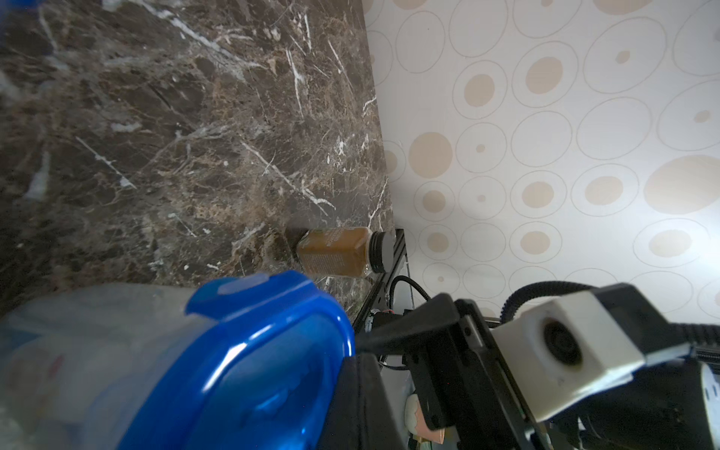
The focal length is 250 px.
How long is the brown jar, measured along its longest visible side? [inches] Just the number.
4.4

